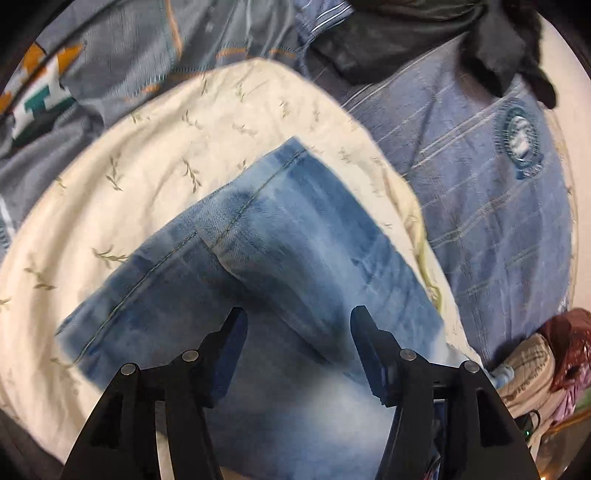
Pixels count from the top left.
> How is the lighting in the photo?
The scene is brightly lit, with clear light falling on the fabrics.
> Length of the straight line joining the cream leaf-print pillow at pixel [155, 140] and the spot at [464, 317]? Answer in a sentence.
The 3D distance between the cream leaf-print pillow at pixel [155, 140] and the spot at [464, 317] comes to 49.3 cm.
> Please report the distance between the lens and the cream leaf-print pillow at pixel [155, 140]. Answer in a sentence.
The distance between the lens and the cream leaf-print pillow at pixel [155, 140] is 13.4 cm.
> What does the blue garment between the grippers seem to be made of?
Faded denim
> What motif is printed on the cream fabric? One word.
Leaves
